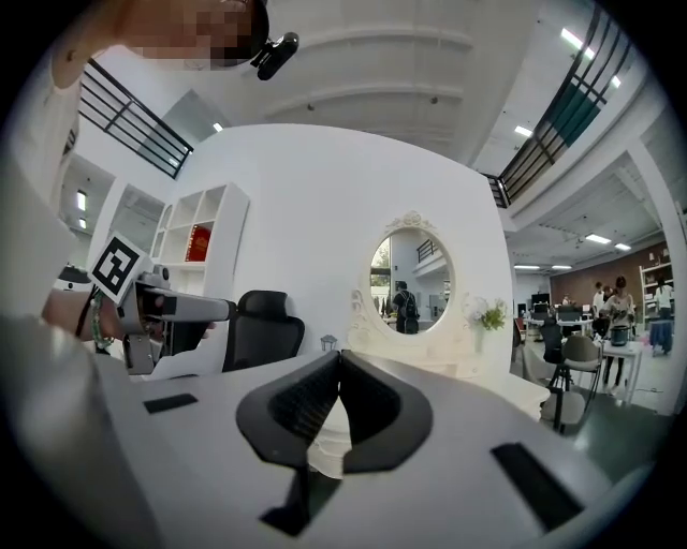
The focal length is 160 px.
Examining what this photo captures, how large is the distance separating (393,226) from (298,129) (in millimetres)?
1579

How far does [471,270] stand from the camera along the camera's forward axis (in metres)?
0.79

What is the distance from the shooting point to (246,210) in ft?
3.97

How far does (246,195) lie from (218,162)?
1.13 metres

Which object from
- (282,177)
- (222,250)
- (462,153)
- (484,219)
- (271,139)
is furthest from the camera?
(462,153)

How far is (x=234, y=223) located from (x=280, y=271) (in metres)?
0.57

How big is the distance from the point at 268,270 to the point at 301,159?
101.5 cm

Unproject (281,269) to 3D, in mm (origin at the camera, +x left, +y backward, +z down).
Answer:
(416, -1039, -12)

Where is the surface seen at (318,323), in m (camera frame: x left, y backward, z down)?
(0.155, -0.931, 0.308)

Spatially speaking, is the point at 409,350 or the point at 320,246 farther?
the point at 320,246

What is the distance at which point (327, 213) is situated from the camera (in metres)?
1.05

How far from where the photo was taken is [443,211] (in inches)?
34.91

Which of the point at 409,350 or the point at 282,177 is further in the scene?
the point at 282,177

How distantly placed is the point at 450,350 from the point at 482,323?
227 mm

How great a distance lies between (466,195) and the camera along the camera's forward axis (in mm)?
895

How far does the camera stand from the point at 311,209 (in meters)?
1.10

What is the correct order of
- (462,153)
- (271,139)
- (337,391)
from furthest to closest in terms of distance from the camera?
(462,153) > (271,139) > (337,391)

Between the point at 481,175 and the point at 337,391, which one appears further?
the point at 481,175

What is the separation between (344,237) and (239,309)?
0.79 meters

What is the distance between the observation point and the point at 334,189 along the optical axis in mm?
1085

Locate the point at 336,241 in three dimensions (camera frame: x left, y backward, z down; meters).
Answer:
(0.049, -1.003, -0.186)

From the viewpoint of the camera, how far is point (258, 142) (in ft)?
4.82

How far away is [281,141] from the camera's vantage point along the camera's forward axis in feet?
4.53
